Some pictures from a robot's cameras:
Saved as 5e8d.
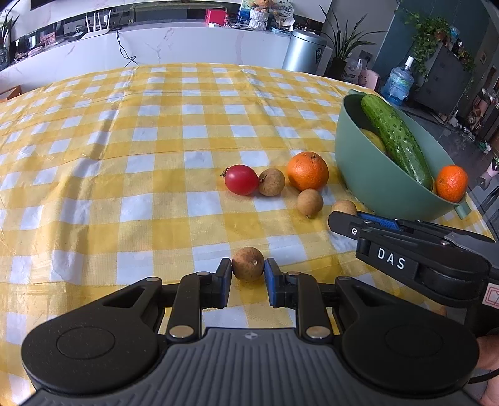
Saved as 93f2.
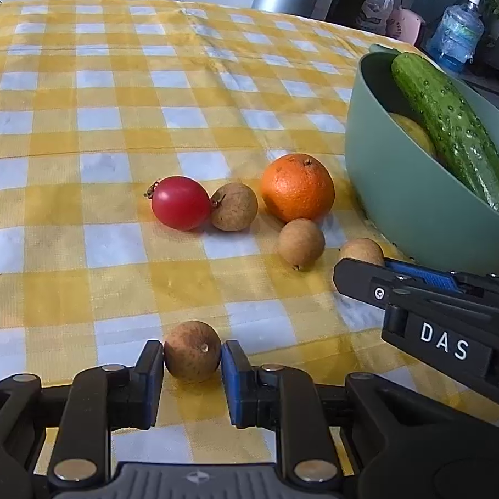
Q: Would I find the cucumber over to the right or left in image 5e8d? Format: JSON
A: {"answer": "right"}
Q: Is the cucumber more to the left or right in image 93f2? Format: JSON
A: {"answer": "right"}
